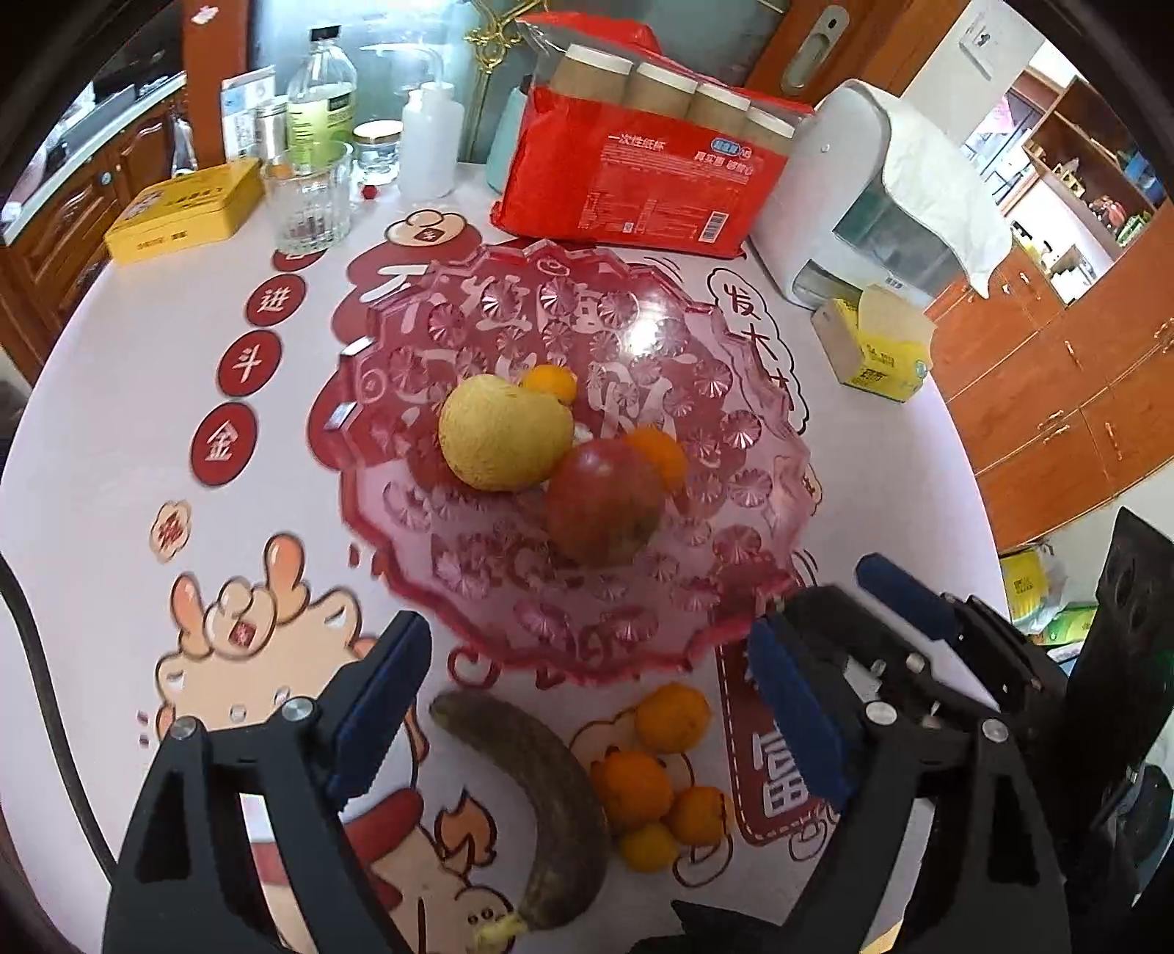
**Tell me how wide the red apple is. (Unit: m) Leave out the unit.**
0.059

**What's the length of the vector from the dark overripe banana at pixel 572,853 to the red apple at pixel 605,494 (m)? Leave out the unit.**
0.171

**From where the camera stands, is the dark overripe banana or the orange at pixel 674,717 closer?**
dark overripe banana

